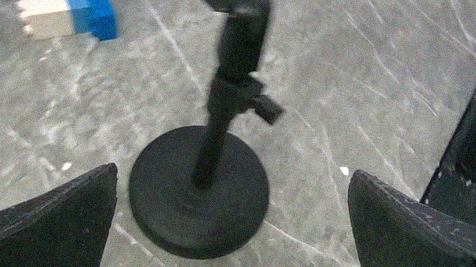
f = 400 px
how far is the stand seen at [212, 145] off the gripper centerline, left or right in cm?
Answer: From here, 1.8 centimeters left.
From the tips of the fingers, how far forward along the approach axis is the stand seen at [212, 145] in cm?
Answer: Around 7.5 centimeters forward.
